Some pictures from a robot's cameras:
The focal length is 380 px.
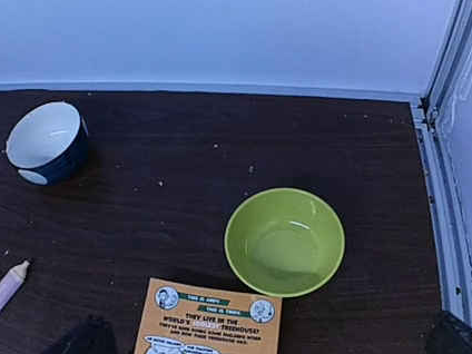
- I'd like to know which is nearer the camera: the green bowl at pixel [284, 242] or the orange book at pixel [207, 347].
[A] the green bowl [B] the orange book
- B
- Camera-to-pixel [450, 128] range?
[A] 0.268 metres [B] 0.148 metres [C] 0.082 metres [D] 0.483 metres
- D
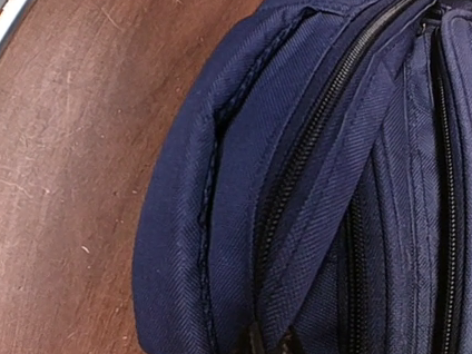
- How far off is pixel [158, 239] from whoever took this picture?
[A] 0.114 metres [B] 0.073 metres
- A
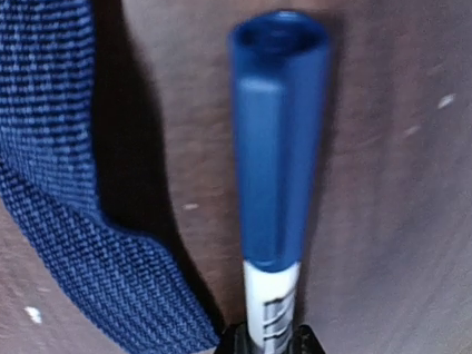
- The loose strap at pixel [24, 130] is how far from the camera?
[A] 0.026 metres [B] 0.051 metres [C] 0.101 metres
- B
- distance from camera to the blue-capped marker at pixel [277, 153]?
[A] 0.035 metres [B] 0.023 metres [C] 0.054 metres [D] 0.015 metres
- C
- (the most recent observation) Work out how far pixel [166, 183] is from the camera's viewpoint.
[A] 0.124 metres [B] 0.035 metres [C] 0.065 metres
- C
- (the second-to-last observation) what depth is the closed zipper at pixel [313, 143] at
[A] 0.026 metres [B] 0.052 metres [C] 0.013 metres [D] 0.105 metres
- D
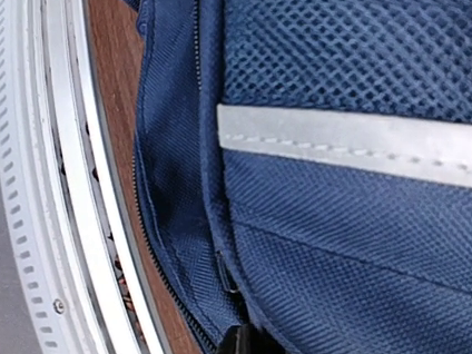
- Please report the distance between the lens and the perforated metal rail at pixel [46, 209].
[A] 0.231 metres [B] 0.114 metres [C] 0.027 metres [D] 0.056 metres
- A
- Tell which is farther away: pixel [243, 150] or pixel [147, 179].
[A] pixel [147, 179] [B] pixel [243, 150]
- A
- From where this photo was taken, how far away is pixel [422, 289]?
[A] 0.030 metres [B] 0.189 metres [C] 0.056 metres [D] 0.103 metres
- C
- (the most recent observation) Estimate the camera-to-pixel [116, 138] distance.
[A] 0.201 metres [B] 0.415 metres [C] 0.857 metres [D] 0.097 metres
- A
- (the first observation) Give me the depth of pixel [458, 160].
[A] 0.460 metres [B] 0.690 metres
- A
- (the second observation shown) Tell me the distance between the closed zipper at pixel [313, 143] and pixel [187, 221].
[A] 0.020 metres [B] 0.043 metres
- B
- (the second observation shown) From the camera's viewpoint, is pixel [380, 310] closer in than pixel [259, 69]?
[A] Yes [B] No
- A
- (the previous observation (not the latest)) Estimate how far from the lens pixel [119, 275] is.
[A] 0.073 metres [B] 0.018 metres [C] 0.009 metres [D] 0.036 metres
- A
